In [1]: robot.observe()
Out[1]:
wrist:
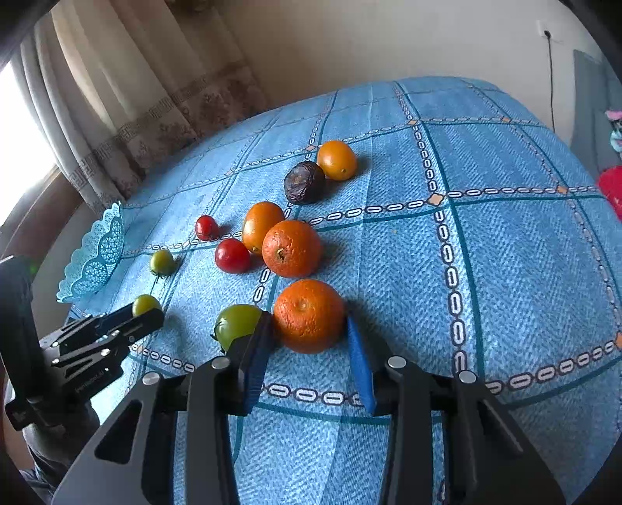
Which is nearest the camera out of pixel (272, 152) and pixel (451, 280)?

pixel (451, 280)

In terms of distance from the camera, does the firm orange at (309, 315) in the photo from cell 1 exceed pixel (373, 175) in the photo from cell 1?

no

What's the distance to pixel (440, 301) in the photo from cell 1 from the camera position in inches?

4.5in

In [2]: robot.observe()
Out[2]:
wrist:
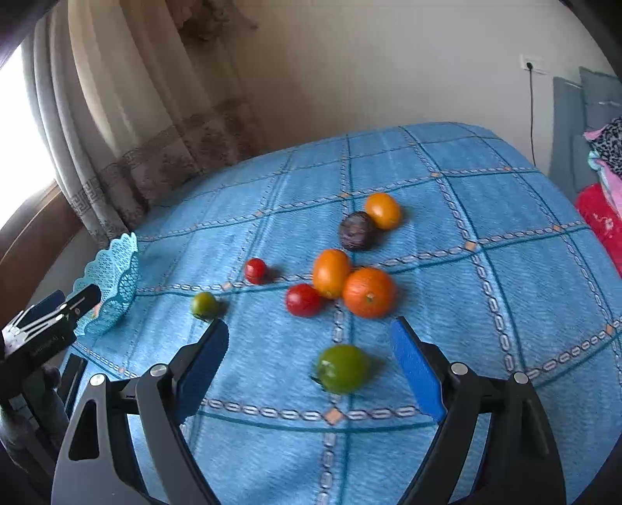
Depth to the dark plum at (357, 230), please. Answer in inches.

8.8in

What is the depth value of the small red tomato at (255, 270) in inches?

9.0in

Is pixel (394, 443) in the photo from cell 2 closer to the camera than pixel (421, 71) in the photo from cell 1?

yes

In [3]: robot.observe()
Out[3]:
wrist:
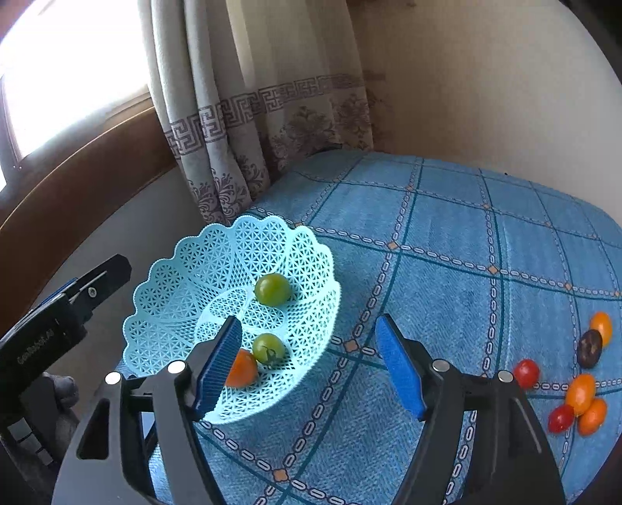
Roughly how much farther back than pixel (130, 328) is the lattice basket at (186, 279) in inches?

2.9in

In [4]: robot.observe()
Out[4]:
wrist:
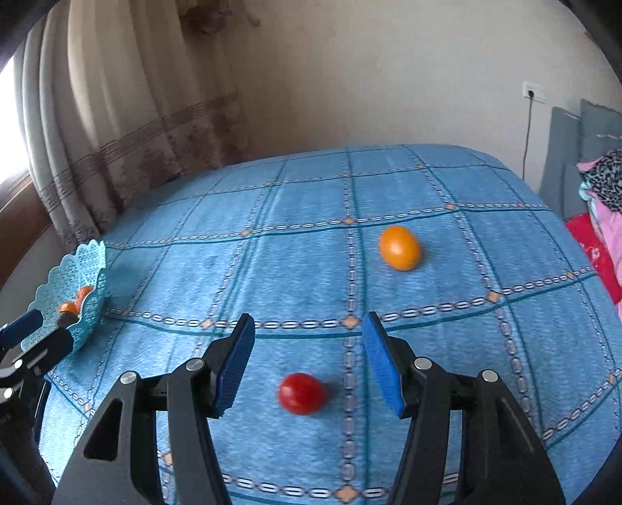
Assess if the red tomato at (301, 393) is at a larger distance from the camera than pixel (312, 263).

no

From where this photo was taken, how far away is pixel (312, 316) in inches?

7.4in

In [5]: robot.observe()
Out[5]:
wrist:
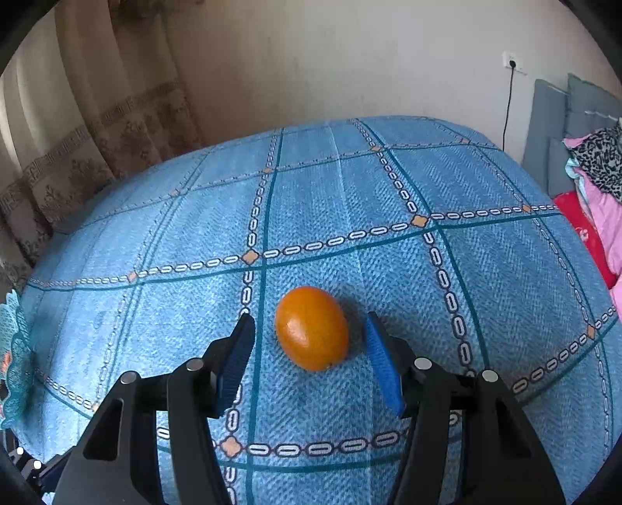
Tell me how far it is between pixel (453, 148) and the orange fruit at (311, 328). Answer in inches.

10.4in

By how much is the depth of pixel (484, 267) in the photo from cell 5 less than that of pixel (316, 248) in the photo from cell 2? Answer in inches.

5.0in

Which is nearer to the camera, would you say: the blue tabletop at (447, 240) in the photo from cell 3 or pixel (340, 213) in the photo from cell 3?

the blue tabletop at (447, 240) in the photo from cell 3

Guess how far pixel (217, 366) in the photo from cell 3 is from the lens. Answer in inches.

3.2in

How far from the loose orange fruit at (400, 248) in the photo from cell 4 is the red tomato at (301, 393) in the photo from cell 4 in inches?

5.4in

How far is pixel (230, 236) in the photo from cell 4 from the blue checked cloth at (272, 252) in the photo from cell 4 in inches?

2.9in

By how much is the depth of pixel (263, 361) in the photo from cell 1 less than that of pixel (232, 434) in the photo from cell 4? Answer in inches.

1.2in

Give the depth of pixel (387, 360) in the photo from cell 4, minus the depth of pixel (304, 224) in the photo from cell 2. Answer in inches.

-8.3in

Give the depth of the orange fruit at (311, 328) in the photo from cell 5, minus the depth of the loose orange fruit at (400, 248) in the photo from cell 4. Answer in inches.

-3.5in

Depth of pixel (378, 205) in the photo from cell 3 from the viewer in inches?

12.7in

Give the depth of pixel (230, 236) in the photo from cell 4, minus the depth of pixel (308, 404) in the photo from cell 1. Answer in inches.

7.1in

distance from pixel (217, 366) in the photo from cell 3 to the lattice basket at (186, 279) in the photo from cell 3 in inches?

8.1in

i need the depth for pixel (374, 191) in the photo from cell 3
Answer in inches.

13.7in

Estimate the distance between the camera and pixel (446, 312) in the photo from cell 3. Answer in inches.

7.7in

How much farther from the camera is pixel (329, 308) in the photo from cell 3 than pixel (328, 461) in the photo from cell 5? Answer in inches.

3.7in

